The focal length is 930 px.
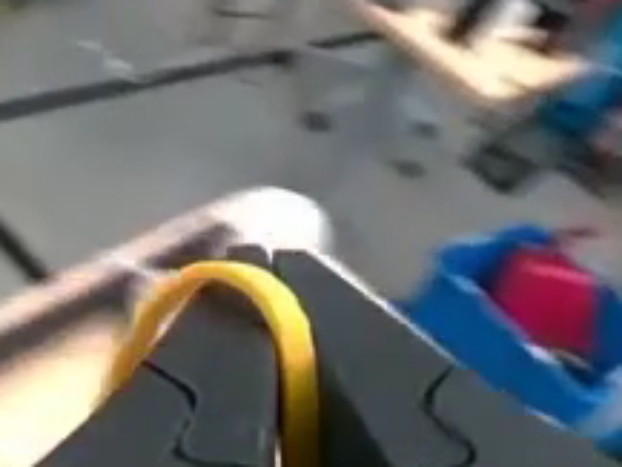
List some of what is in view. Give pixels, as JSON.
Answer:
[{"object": "thin yellow rubber band", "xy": [296, 396]}]

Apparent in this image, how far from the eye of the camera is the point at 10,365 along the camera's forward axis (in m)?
0.593

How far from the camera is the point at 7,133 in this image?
2.241 metres

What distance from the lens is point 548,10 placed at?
233.9cm

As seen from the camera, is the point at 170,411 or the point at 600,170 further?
the point at 600,170

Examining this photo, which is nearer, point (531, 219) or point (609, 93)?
point (531, 219)

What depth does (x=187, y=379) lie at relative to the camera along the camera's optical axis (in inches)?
2.90

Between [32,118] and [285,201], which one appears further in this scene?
[32,118]

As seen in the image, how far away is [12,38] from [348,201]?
1.111 m

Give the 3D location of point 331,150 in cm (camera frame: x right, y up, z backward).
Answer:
(4.6, 22.7, -252.3)

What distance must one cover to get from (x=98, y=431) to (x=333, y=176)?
8.133 ft

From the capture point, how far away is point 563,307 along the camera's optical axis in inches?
89.82

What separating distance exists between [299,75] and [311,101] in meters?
0.198

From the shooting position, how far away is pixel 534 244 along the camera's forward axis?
2321mm

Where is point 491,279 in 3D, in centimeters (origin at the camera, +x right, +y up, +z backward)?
(41.5, -10.2, -228.7)

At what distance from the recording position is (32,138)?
2280 mm

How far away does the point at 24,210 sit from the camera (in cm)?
206.2

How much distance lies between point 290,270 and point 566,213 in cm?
370.3
